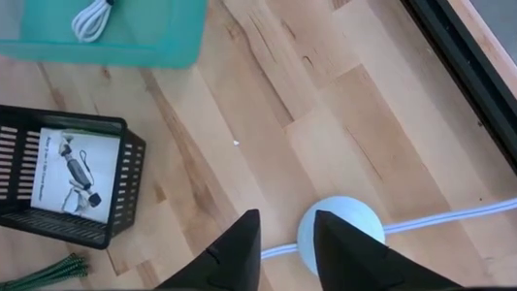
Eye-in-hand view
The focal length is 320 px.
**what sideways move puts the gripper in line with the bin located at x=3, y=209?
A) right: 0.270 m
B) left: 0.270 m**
B)

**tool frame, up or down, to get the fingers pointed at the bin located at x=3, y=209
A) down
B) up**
A)

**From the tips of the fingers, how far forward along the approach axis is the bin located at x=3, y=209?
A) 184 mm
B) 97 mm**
A)

